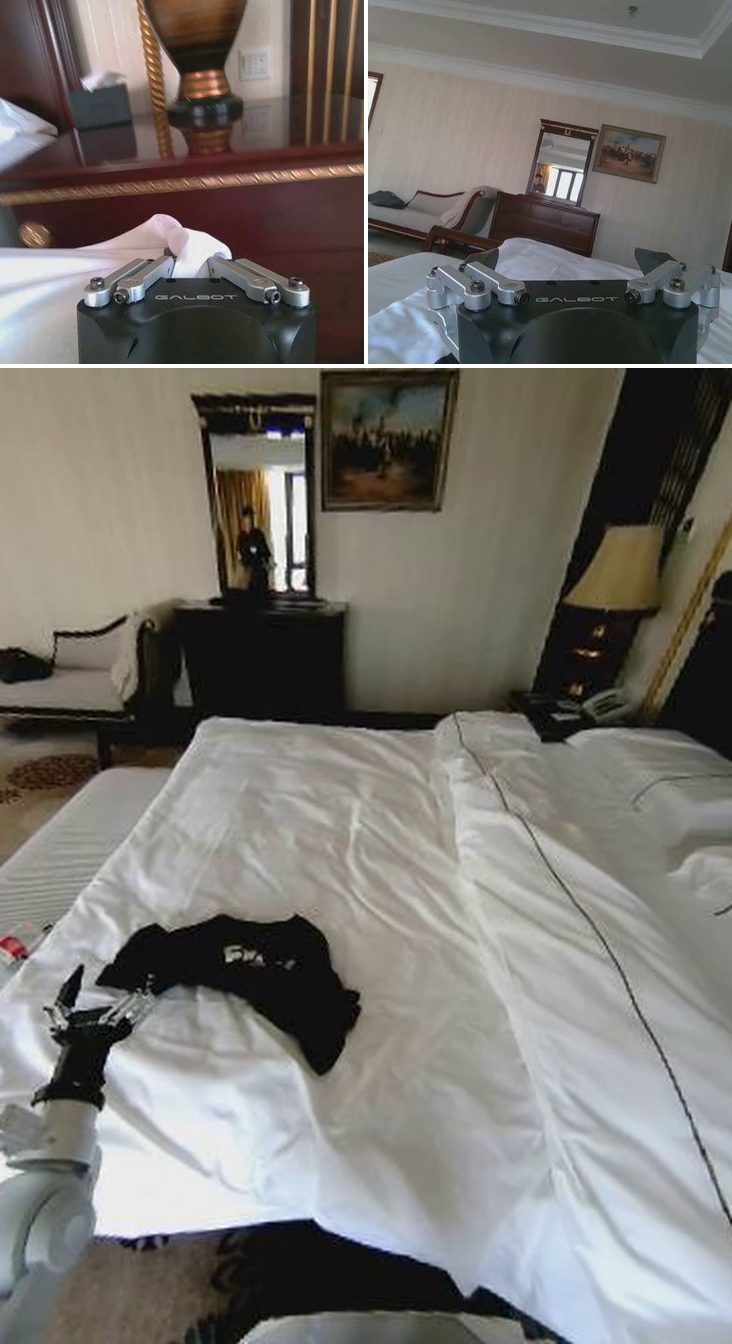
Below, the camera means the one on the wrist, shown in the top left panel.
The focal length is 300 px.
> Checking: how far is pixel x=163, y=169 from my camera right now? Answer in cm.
I'd estimate 43.4 cm.
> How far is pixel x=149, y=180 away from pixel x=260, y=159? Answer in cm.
Estimated: 16.2 cm.
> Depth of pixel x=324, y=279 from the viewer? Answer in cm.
The camera is 49.3 cm from pixel x=324, y=279.
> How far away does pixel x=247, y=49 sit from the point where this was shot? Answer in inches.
It's roughly 36.8 in from the lens.
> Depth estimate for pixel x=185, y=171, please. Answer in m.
Roughly 0.433 m from the viewpoint.
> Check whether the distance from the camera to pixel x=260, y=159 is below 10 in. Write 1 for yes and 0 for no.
0
